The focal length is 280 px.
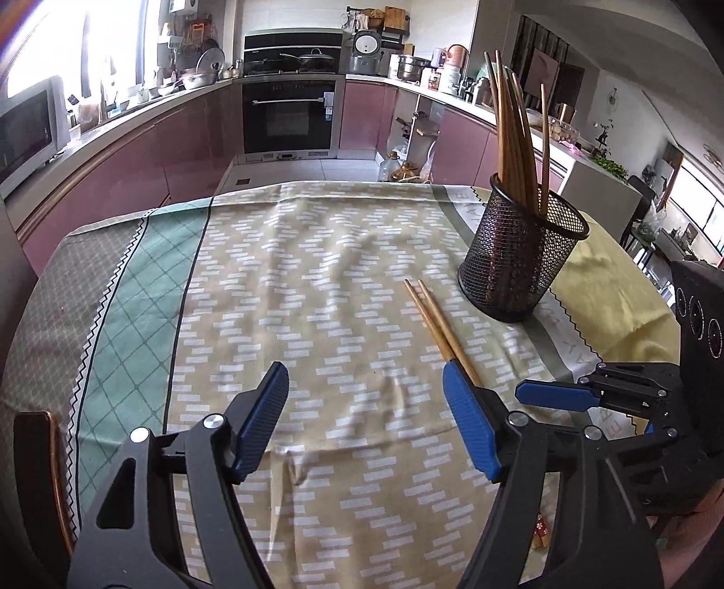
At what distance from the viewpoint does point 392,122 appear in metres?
1.872

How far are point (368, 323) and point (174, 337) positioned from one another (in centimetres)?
14.2

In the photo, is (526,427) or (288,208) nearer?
(526,427)

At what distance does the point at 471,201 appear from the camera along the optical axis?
1.143ft

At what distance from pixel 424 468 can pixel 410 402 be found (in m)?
0.043

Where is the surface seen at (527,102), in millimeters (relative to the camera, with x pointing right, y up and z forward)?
(2050, 2403, 2462)

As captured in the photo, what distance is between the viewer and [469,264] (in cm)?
22.3

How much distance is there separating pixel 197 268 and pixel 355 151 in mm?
2384

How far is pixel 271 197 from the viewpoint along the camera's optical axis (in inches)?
11.35

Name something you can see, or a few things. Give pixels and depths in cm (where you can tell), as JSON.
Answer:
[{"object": "microwave", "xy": [27, 132]}, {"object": "built-in oven", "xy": [290, 116], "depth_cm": 188.0}, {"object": "tablecloth", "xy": [317, 281], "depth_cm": 21.8}]

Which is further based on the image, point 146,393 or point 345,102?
point 345,102

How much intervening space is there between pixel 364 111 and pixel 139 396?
2.444 m

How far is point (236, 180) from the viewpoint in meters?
1.848

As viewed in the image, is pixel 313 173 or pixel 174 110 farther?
pixel 313 173

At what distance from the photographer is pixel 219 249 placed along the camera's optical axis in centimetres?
23.1

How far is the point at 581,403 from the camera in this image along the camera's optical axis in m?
0.128

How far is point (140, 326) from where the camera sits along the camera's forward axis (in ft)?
0.531

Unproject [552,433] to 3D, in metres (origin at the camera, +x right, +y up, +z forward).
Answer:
(0.060, -0.045, 0.066)
